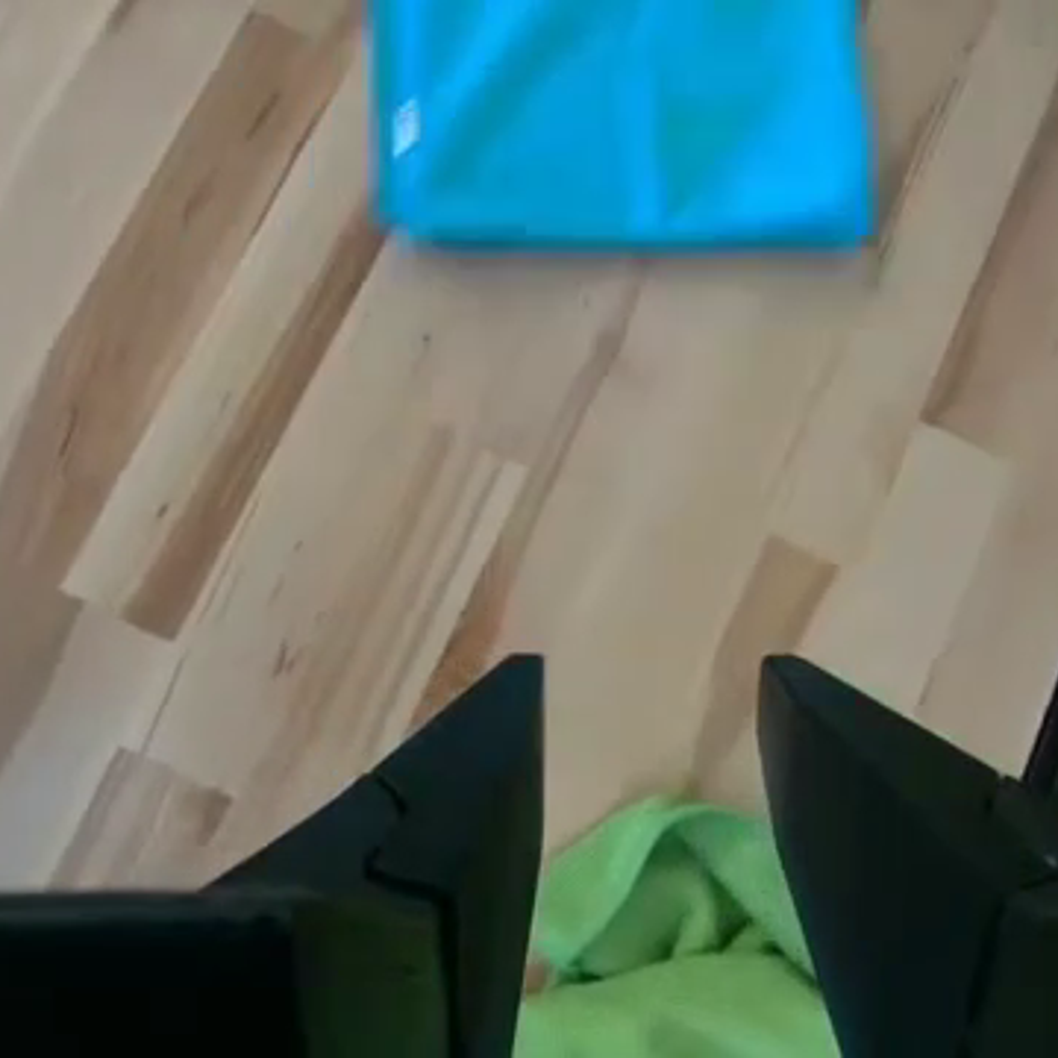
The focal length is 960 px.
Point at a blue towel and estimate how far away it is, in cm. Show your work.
Position in the image: (595, 121)
Edges: (377, 124), (868, 124)
Span in pixels = 868 - 377 = 491 px
Actual span ≈ 19.8 cm
Depth = focal length × actual span / span in pixels = 960 × 19.8 / 491 = 38.7 cm
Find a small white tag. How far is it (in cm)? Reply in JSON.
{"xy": [407, 127], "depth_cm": 36.4}
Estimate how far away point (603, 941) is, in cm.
33.0
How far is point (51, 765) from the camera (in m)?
0.33
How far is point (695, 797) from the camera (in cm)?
35.6
